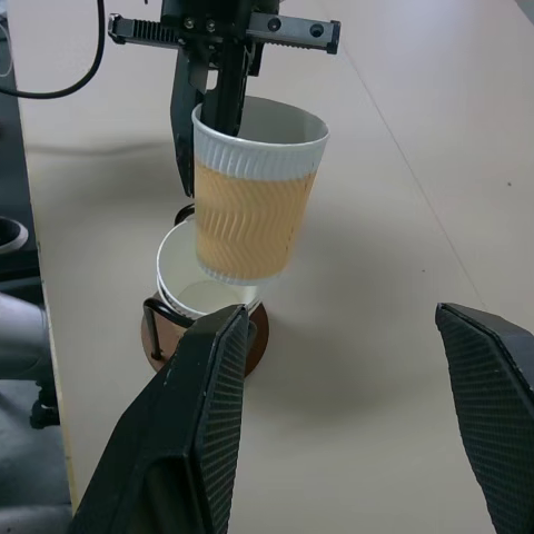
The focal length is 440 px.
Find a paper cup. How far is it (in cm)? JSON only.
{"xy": [255, 175], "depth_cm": 20.3}
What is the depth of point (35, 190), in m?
0.40
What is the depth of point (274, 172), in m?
0.20
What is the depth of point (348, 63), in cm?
57.5
